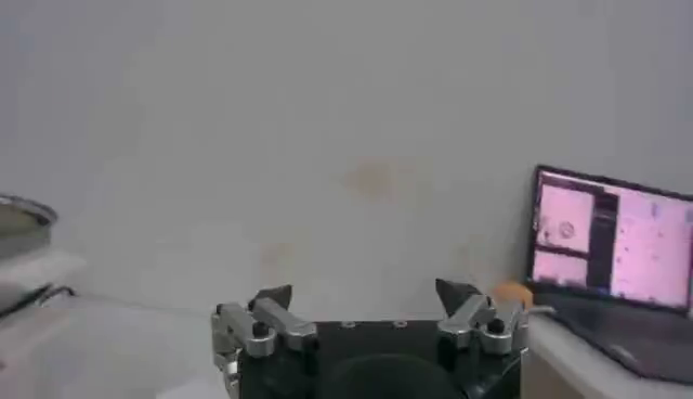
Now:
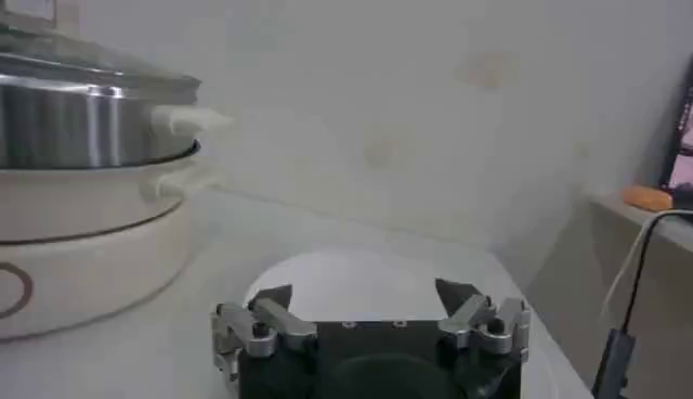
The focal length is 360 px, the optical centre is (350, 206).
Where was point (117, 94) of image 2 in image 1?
out of view
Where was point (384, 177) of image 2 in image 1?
[280, 279]
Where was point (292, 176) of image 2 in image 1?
[185, 281]
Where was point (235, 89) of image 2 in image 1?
[123, 196]
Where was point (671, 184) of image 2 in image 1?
[535, 277]
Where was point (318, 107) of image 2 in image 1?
[211, 214]
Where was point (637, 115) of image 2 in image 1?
[500, 217]
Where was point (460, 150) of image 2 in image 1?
[351, 251]
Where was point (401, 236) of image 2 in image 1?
hidden
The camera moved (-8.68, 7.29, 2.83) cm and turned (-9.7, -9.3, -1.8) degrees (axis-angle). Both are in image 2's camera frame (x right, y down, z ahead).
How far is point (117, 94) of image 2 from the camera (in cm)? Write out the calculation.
Match in image 1: out of view, so can't triangulate
Depth by eye ≈ 27.5 cm
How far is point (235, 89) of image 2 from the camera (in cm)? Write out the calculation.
Match in image 1: (123, 196)
Lens distortion: small
With the camera's turn undone = (123, 196) rotated by (9.7, 9.3, 1.8) degrees = (196, 132)
Parallax in y = 132 - 89 = 43 px
Pixels from centre = 132 - 206 = -74 px
Depth = (focal length × move down - pixels from centre × move ahead) / parallax = (360 × 7.29 - (-74) × 2.83) / 43 = (2624.4 - (-209.42)) / 43 = 2833.82 / 43 = 65.9 cm
